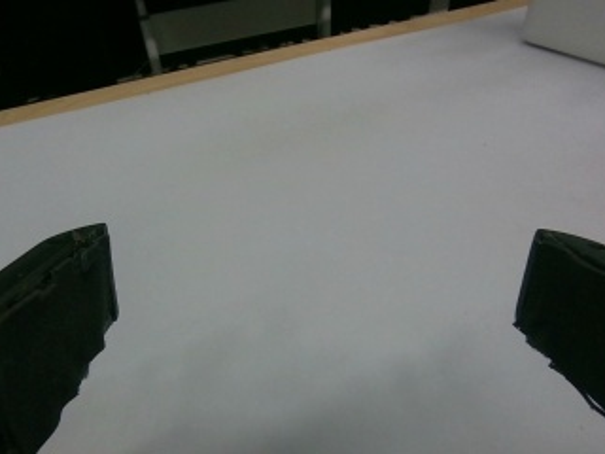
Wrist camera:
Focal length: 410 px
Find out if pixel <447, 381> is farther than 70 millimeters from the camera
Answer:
yes
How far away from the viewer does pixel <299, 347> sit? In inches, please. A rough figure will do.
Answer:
That's 7 inches.
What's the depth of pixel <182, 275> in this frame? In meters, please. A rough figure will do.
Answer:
Looks like 0.21 meters.
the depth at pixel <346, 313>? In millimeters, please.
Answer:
It's about 188 millimeters away.
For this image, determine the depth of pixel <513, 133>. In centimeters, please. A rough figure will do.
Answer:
31 centimeters.
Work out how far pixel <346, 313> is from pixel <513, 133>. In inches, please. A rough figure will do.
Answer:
roughly 8 inches
